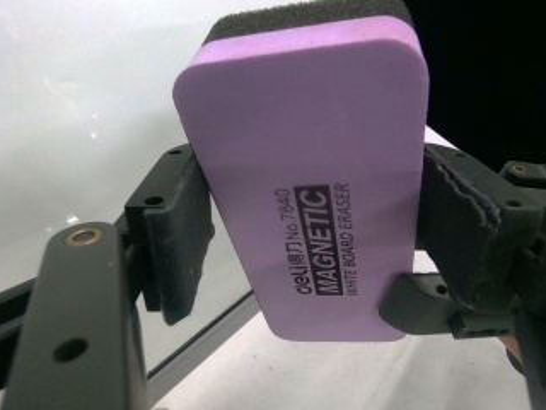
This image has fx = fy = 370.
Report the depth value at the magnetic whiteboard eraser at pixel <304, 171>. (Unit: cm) 9.1 cm
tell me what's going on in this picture a dark gripper is holding a purple magnetic whiteboard eraser between its two padded fingers, with pale, shiny surfaces behind it.
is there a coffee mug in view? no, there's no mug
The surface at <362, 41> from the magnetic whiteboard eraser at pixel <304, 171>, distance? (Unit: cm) 3.2 cm
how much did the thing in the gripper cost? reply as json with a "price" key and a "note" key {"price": null, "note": "can't tell the price from the photo"}
